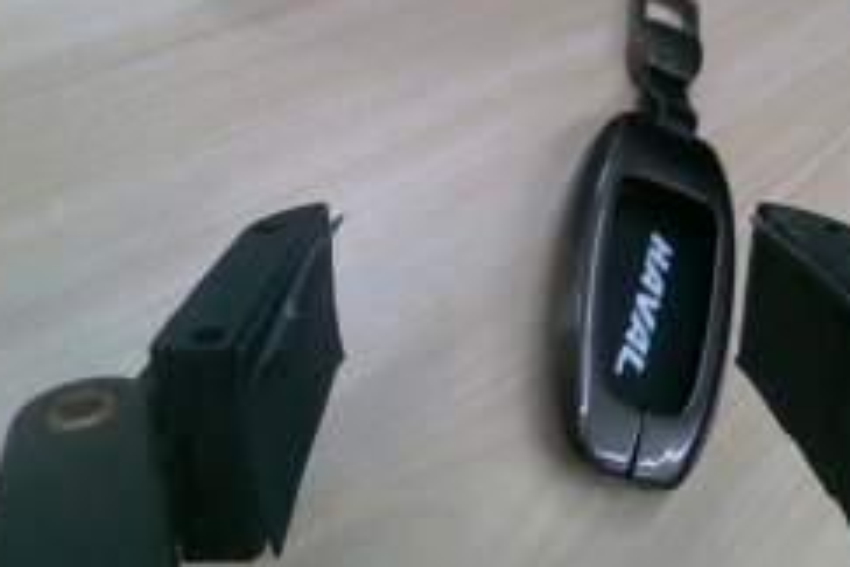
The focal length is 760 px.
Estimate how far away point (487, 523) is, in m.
0.143
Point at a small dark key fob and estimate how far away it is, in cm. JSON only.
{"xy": [645, 281], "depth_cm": 16.3}
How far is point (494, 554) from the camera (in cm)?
14.0
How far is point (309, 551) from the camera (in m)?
0.131
